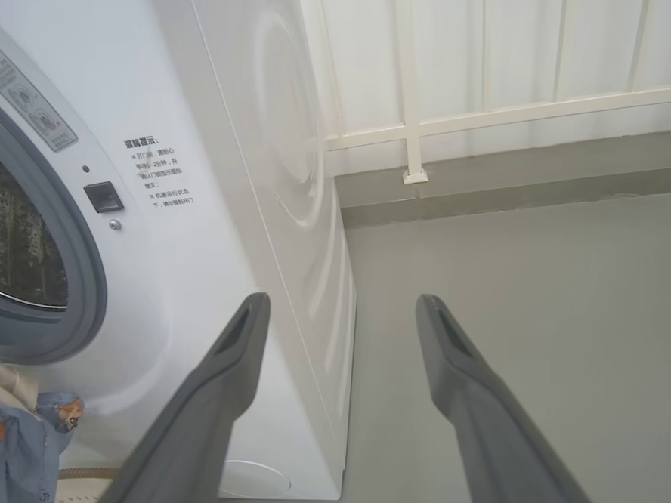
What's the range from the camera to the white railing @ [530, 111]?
39.9 inches.

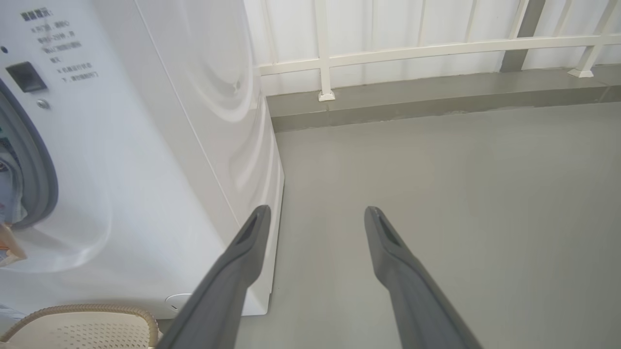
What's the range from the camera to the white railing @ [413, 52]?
36.8 inches.

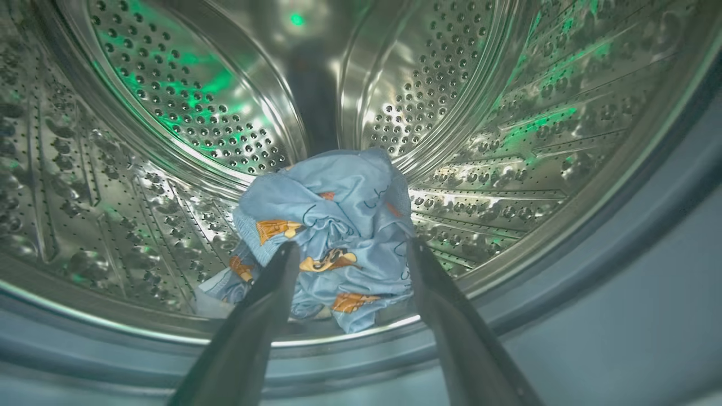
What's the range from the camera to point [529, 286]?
6.4 inches.

